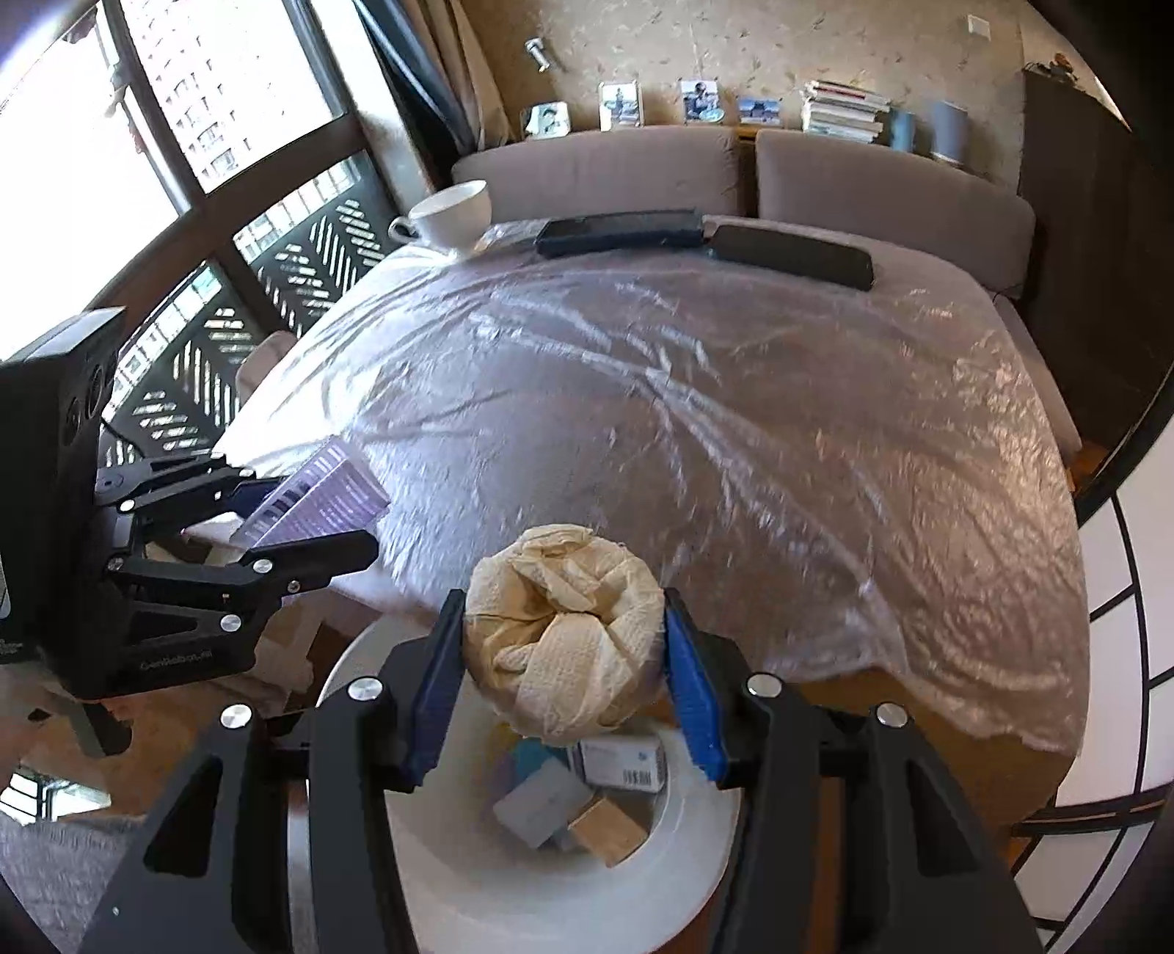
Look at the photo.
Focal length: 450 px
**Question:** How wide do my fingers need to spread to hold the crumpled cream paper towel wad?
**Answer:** The real width of the crumpled cream paper towel wad is roughly 1.8 inches.

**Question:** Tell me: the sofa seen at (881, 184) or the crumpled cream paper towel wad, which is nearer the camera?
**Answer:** Of the sofa and the crumpled cream paper towel wad, the camera is closer to the crumpled cream paper towel wad.

